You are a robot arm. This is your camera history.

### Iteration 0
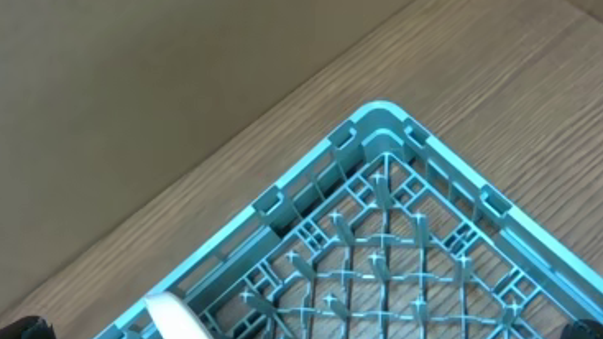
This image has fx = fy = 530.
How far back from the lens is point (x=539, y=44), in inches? The camera is 23.8 inches from point (x=539, y=44).

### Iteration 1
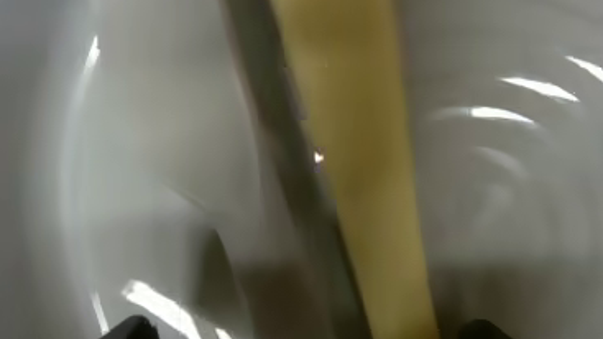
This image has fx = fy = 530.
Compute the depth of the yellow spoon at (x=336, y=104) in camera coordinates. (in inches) Approximately 3.4 inches.
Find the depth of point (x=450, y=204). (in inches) Around 3.8 inches.
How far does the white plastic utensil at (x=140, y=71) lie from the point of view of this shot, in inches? The depth is 3.7 inches.

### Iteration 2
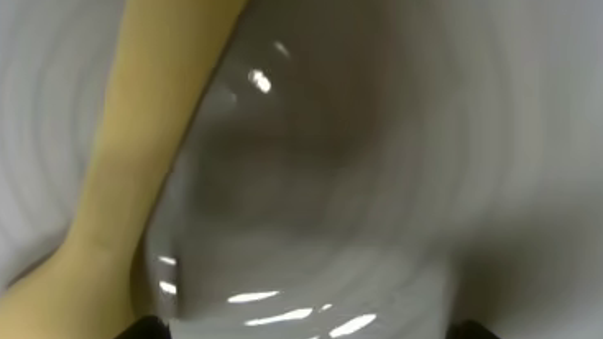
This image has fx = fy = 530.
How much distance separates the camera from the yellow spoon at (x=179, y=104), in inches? It's about 3.5 inches away.
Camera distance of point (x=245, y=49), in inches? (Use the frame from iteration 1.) Estimated at 3.5 inches.
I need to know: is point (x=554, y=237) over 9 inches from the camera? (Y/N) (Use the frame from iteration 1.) N
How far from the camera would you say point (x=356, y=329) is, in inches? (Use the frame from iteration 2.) It's 4.0 inches away.
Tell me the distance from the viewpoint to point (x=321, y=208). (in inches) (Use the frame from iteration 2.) 3.6 inches, roughly.
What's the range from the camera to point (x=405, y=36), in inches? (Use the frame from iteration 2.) About 3.3 inches.
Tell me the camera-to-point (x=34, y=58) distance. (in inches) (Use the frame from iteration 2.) The camera is 3.5 inches from point (x=34, y=58).
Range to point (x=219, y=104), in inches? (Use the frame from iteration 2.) Close to 3.5 inches.
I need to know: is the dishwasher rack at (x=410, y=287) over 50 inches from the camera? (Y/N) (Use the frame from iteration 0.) N
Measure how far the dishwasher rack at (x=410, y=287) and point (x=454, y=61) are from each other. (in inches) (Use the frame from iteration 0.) My estimate is 10.7 inches.
